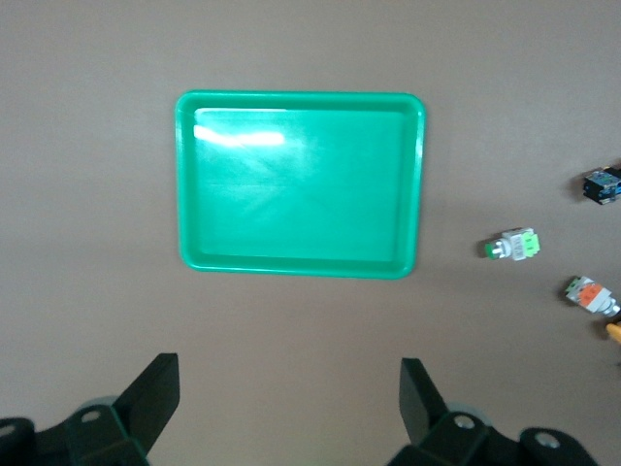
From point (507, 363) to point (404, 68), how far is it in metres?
0.47

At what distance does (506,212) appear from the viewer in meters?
0.54

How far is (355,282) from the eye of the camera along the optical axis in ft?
1.86

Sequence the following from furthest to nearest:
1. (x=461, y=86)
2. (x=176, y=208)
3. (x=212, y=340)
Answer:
(x=212, y=340)
(x=176, y=208)
(x=461, y=86)

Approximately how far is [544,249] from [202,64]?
0.56 m

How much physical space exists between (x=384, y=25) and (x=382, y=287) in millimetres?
364

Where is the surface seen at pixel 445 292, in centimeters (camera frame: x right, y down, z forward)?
(19.8, 8.3, 56.3)

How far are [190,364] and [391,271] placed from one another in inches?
13.95

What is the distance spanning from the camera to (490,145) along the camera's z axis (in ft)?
1.70

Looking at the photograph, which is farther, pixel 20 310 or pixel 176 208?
pixel 20 310

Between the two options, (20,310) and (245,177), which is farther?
(20,310)

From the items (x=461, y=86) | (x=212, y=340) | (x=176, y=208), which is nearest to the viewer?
(x=461, y=86)

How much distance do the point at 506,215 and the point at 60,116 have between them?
0.66 m

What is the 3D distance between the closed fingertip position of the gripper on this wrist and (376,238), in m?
0.41

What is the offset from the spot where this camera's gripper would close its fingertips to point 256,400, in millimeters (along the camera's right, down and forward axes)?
(-83, 204, 448)

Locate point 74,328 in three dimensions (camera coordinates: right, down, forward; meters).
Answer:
(-0.388, 0.148, 0.605)

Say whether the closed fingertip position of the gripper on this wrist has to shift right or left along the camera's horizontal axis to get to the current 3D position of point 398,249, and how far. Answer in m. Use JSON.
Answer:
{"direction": "right", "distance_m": 0.134}

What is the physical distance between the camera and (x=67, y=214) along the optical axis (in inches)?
22.41

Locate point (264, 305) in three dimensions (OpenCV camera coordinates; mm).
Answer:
(-76, 105, 580)

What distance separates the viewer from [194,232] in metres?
0.56

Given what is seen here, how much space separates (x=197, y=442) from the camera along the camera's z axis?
2.077 ft

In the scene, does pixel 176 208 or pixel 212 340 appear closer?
pixel 176 208

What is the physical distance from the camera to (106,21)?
0.51m

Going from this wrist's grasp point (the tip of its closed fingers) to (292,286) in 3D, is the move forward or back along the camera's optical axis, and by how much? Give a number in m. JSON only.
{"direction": "forward", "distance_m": 0.408}

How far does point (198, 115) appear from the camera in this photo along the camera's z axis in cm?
53.1

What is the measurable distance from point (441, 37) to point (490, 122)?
13.2cm

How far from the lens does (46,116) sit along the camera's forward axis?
543 millimetres
